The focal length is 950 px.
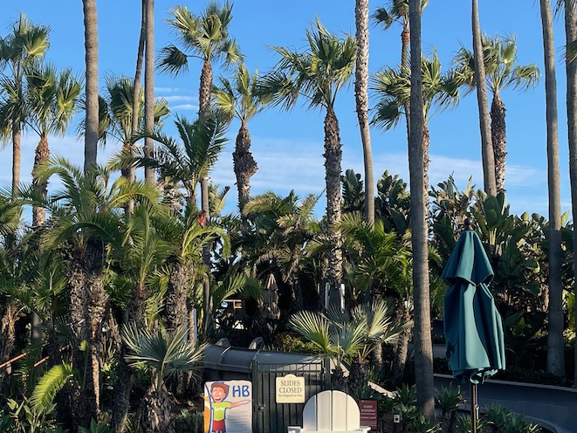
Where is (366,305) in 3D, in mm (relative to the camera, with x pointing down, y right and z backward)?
(2102, 1832, -22355)

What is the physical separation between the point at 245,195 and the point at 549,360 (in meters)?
13.6

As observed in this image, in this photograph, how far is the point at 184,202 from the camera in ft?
61.3

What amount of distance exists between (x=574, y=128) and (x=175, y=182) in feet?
30.8

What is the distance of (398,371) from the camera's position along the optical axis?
21.0 metres

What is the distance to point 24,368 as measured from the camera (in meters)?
19.4

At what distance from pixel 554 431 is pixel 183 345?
26.4 ft

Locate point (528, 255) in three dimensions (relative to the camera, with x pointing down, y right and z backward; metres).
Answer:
(1.00, 6.11, -24.23)

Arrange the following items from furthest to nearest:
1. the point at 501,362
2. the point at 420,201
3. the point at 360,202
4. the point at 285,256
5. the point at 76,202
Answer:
the point at 360,202 > the point at 285,256 > the point at 420,201 > the point at 76,202 > the point at 501,362

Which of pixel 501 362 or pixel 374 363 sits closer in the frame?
pixel 501 362

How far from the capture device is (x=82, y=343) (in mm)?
16601

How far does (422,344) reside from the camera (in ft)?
59.5

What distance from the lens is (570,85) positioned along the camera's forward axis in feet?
71.2

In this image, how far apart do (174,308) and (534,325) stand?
11442 mm

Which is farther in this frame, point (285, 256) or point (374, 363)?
point (285, 256)

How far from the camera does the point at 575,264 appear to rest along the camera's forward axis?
20195mm

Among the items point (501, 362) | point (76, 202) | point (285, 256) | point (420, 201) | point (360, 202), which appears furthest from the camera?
point (360, 202)

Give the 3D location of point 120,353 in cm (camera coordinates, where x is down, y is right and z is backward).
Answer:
(231, -281, -1577)

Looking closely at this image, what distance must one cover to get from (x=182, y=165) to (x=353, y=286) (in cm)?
642

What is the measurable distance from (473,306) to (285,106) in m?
18.4

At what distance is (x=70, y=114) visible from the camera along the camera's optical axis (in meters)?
32.1

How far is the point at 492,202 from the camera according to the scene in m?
24.9

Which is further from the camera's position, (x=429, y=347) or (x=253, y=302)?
(x=253, y=302)
